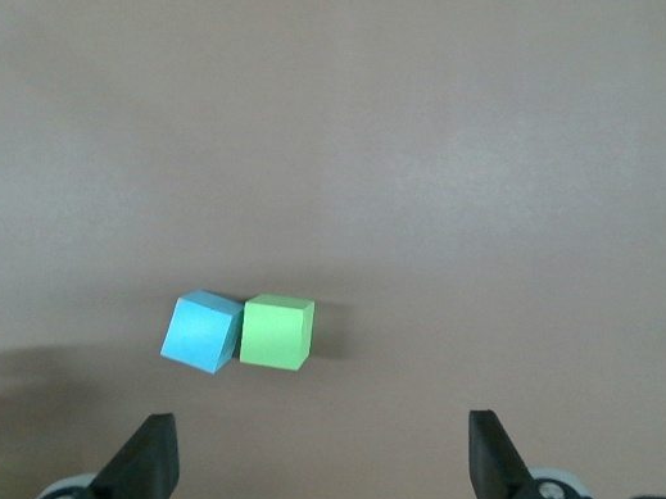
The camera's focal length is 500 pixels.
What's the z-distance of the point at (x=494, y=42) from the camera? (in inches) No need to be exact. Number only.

20

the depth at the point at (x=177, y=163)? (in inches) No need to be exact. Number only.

22

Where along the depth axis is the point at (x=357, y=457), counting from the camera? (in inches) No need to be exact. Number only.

22

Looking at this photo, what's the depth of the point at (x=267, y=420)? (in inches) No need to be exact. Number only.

22

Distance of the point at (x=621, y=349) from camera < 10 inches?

No

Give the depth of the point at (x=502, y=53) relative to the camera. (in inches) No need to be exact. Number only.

20

